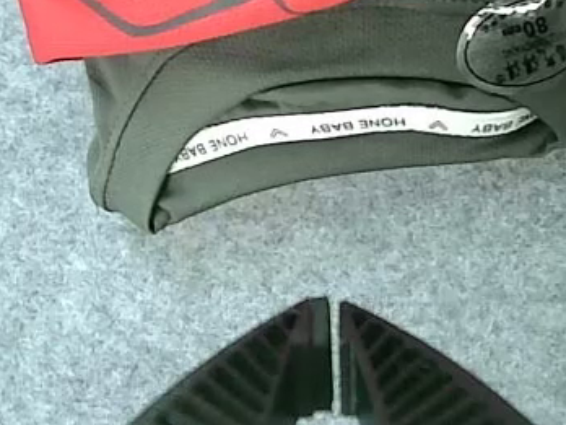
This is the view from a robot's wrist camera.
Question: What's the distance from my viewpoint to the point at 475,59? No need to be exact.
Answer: 18 centimeters

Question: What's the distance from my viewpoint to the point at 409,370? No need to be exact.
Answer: 11 centimeters

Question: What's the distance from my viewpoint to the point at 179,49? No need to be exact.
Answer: 20 centimeters

